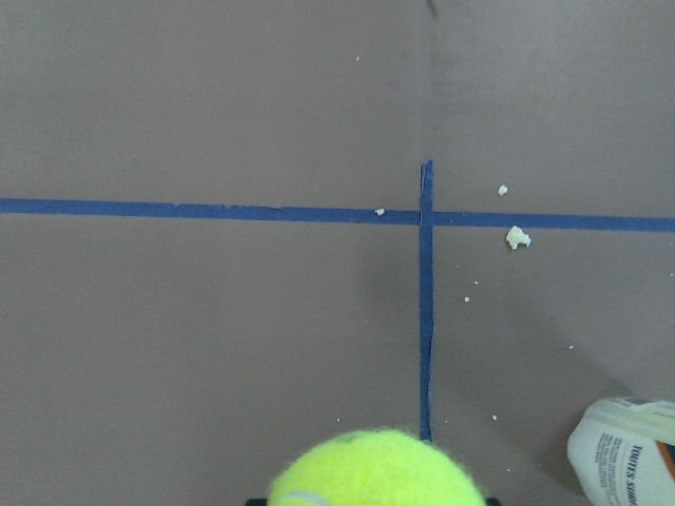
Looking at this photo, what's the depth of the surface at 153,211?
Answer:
12.9 in
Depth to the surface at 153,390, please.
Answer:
12.3 in
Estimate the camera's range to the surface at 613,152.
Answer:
13.6 in
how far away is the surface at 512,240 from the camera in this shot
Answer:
13.1 in
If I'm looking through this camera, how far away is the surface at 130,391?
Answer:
12.3 in
